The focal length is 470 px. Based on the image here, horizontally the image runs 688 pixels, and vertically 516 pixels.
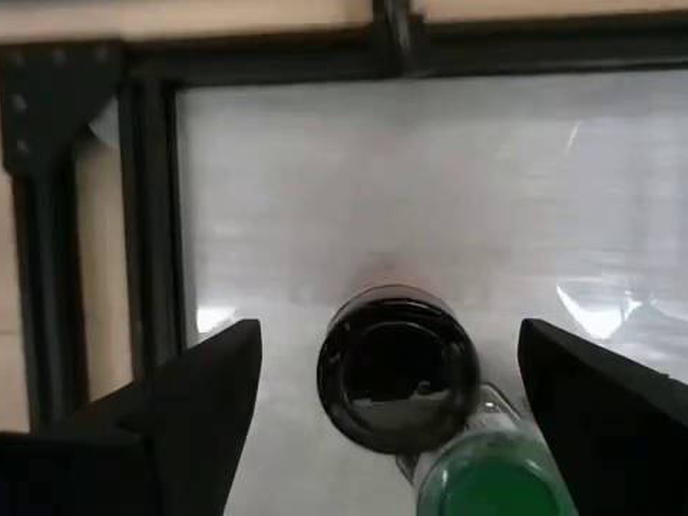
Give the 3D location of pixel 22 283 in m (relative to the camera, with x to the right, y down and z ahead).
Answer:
(-0.161, 0.013, 0.234)

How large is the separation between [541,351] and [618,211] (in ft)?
0.53

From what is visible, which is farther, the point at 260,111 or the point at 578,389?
the point at 260,111

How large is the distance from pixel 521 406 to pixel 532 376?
14.7 centimetres

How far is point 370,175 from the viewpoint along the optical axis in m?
0.23

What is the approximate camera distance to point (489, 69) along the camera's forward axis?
0.21m

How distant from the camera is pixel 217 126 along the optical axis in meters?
0.23

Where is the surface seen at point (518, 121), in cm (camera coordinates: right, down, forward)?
(8.3, -6.5, 22.0)

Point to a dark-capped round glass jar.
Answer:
(396, 367)

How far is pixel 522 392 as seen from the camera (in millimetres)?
227

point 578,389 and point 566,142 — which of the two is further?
point 566,142

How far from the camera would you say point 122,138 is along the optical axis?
0.725ft

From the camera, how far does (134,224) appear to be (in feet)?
0.73

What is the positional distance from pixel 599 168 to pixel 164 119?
0.690 ft

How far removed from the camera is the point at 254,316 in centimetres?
23.8

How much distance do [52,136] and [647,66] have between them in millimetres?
281

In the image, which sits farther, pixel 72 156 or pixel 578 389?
pixel 72 156

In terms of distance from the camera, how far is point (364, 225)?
9.06 inches
